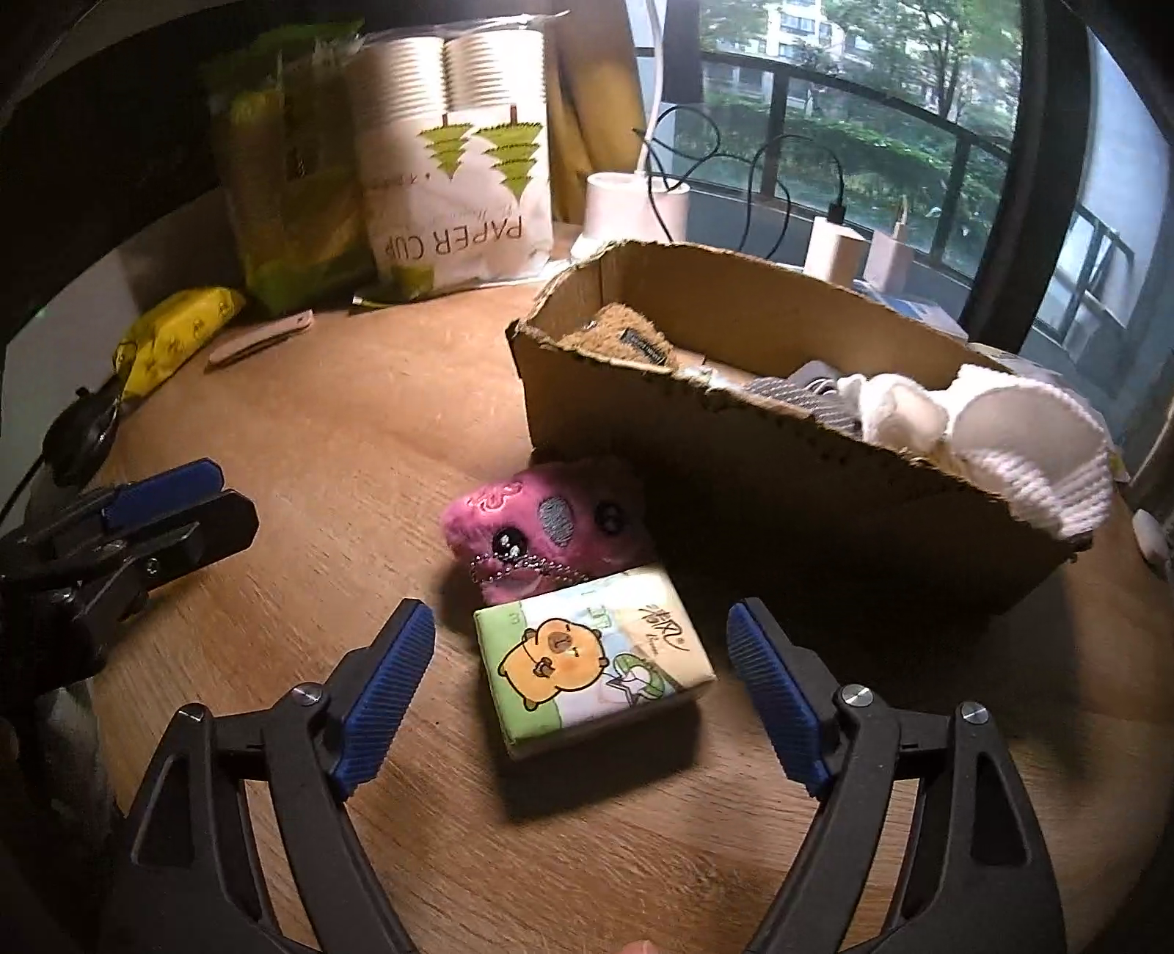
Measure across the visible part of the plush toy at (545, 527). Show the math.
Physical size ≈ 6.9 cm
Endpoints: (453, 552), (642, 501)
Apparent size = sqrt((642 - 453)^2 + (552 - 501)^2) = 196 px
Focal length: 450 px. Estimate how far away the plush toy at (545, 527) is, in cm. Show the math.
Depth = focal length * physical size / apparent size = 450 * 6.9 / 196 = 15.8 cm
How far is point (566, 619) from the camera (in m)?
0.130
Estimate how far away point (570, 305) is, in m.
0.201
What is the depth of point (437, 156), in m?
0.236
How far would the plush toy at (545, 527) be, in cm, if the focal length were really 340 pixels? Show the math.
Depth = focal length * physical size / apparent size = 340 * 6.9 / 196 = 12.0 cm
